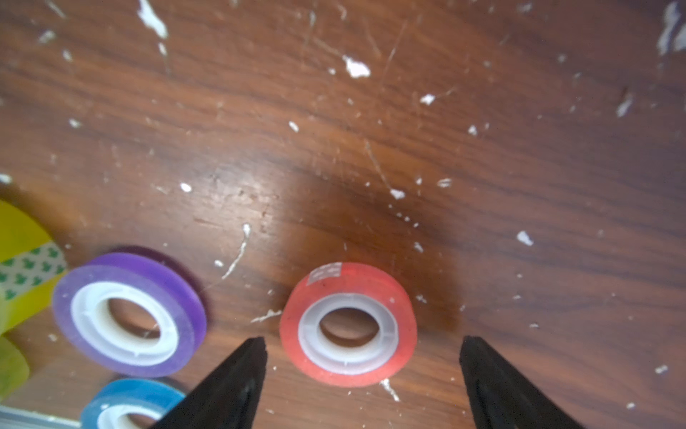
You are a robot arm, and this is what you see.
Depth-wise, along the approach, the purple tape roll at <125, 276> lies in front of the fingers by 8 mm.
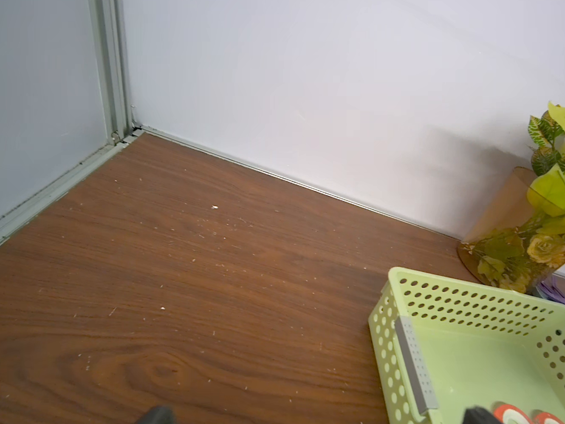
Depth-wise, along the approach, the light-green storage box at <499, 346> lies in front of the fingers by 251 mm.
